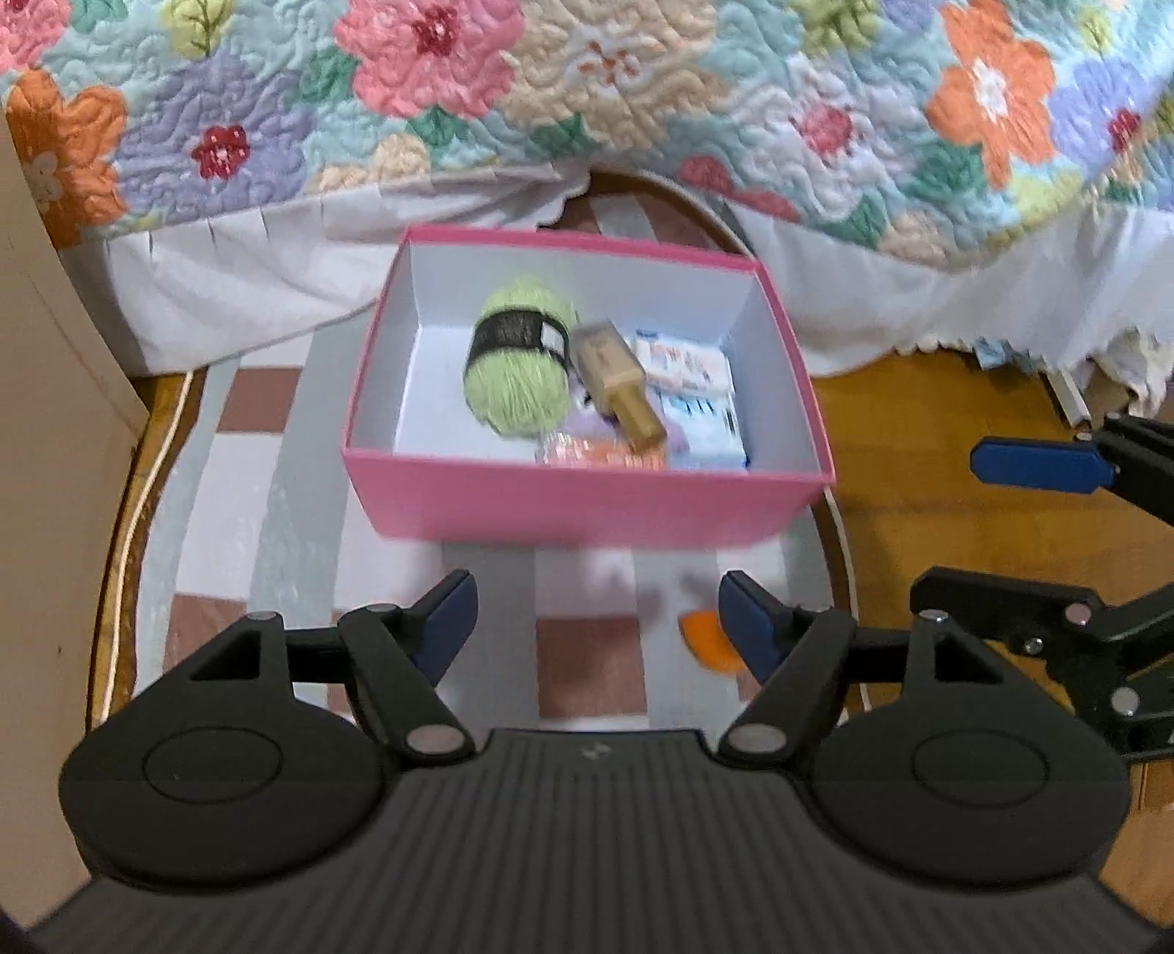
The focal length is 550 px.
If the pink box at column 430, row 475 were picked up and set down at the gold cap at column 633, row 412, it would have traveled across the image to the right.
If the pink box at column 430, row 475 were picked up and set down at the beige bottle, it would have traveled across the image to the right.
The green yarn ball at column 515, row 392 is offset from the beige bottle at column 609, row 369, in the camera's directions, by 6.4 cm left, 1.6 cm down and 0.2 cm back.
